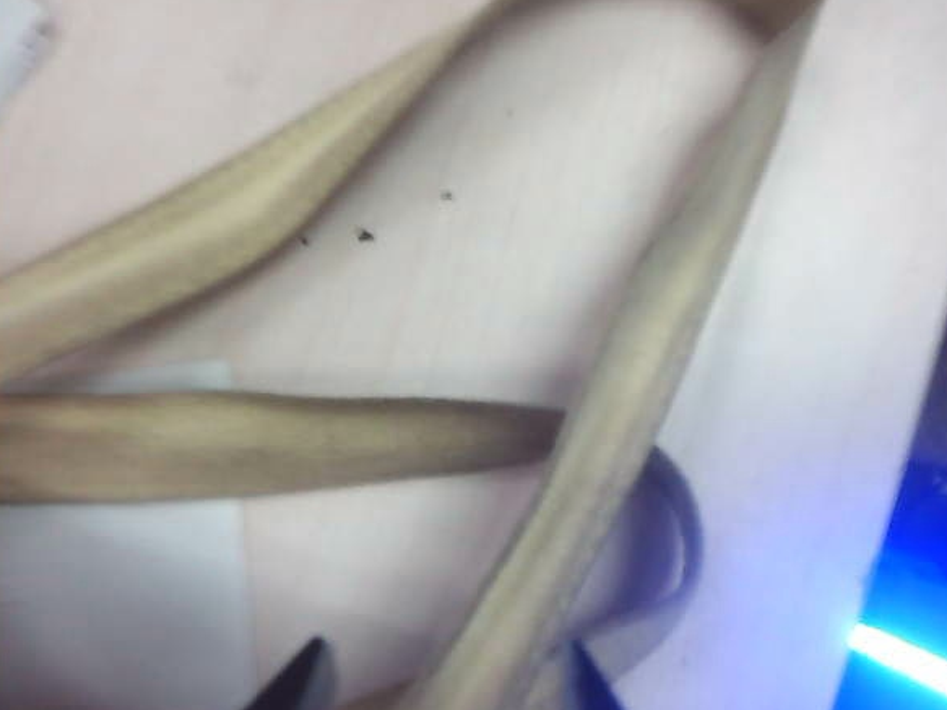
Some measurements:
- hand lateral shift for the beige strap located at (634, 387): right 35 mm
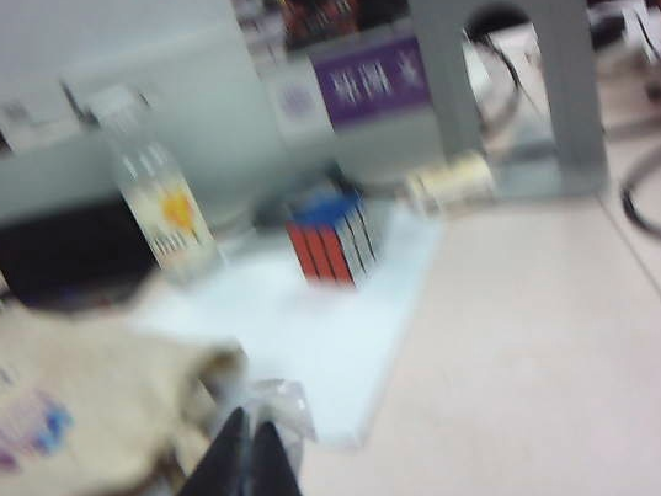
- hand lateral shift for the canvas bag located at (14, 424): left 228 mm
